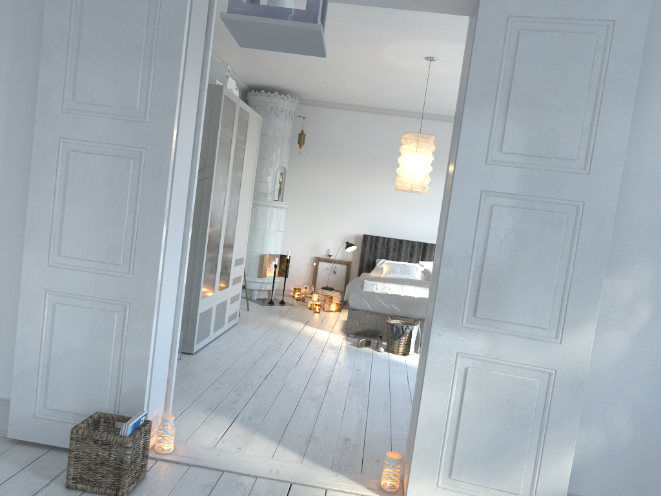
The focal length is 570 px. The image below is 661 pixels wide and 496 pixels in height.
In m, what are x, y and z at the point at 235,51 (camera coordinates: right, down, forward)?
(-0.99, -2.15, 5.97)

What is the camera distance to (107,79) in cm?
260

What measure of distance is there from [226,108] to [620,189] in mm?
3408

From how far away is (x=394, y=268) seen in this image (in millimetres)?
7393

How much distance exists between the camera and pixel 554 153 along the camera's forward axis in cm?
239

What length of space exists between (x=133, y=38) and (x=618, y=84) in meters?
2.09

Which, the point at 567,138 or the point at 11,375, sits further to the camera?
the point at 11,375

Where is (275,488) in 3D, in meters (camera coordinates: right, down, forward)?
(-0.26, 1.07, 2.67)

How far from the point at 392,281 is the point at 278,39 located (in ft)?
18.2

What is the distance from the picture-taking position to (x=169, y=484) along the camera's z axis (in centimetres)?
258

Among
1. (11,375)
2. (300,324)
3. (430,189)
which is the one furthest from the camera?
(430,189)

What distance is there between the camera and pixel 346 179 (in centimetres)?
818

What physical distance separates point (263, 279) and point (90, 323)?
16.3 ft

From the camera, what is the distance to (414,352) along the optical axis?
572cm

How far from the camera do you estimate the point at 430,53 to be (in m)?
5.11

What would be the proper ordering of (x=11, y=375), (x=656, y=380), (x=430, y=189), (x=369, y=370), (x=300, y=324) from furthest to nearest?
(x=430, y=189)
(x=300, y=324)
(x=369, y=370)
(x=11, y=375)
(x=656, y=380)

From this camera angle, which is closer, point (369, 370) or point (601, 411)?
point (601, 411)

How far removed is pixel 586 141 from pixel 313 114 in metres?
6.13

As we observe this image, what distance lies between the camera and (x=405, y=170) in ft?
17.1

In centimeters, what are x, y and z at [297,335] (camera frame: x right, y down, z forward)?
(-34, 79, 589)

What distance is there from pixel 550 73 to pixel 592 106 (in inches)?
8.7

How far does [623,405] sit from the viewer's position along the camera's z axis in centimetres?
257

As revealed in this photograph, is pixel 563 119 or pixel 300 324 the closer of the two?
pixel 563 119
